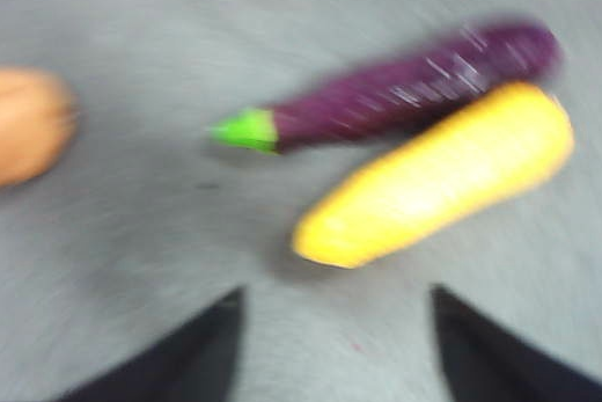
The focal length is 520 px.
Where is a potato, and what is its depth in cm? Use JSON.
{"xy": [6, 125], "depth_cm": 24.4}
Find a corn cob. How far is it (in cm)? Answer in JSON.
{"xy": [440, 180], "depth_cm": 23.7}
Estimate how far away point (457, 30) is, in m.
0.271
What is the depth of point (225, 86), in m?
0.293
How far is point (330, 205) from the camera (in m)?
0.245
